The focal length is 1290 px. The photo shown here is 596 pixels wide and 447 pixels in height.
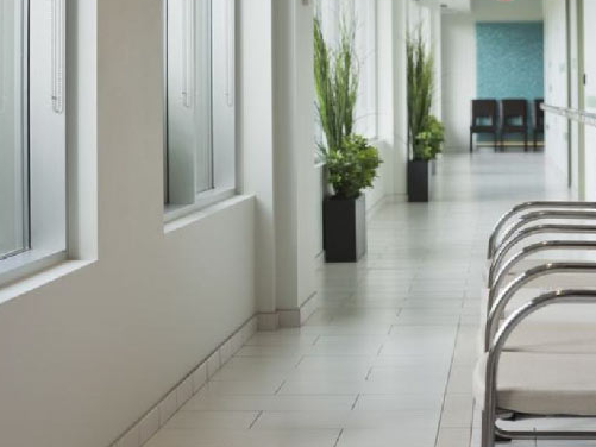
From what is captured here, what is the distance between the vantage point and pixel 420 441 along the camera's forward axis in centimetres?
425

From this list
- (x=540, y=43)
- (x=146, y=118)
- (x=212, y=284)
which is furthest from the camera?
(x=540, y=43)

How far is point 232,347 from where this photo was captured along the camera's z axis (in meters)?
5.89

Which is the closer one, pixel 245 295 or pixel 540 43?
pixel 245 295

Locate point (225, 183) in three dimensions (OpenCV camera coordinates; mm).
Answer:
(-357, -196, 6365)

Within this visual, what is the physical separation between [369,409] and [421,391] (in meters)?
0.36

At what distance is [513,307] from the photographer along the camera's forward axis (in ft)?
13.6

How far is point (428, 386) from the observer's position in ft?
16.8

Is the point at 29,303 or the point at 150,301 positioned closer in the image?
the point at 29,303

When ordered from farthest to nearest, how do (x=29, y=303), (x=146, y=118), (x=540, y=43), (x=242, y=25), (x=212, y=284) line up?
1. (x=540, y=43)
2. (x=242, y=25)
3. (x=212, y=284)
4. (x=146, y=118)
5. (x=29, y=303)

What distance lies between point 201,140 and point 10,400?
3096 millimetres

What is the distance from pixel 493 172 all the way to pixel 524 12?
8.21 meters

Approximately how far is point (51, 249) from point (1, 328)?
2.39 feet

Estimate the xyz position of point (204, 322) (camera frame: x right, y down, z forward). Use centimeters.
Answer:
(-39, 41, 534)

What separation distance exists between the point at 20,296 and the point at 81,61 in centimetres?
91

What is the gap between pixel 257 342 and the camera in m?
6.20

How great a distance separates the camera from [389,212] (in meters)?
13.5

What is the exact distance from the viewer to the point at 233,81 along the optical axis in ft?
21.0

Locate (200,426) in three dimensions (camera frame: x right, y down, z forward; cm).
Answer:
(-34, 71, 456)

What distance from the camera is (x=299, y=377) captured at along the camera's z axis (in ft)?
17.6

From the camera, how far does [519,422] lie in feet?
14.7

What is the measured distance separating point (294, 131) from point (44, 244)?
2932mm

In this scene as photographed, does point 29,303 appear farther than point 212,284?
No
